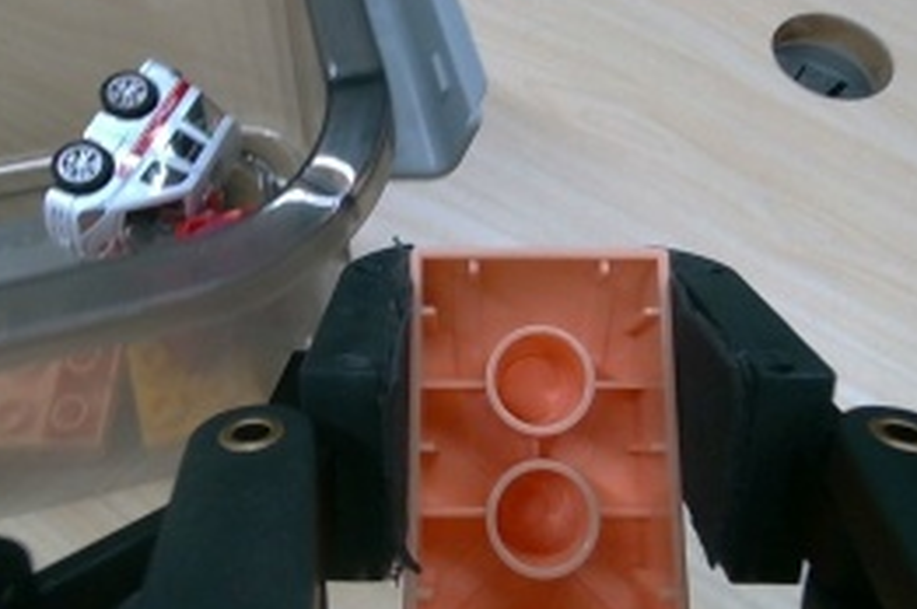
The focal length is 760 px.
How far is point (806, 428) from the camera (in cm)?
7.0
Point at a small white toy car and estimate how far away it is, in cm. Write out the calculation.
Position in the image: (152, 159)
Endpoints: (55, 177), (238, 129)
Apparent size = sqrt((238 - 55)**2 + (177 - 129)**2) = 189 px
Physical size ~ 5.6 cm
Depth = focal length * physical size / apparent size = 760 * 5.6 / 189 = 22.5 cm
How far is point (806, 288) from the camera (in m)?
0.258
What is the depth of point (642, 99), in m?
0.299
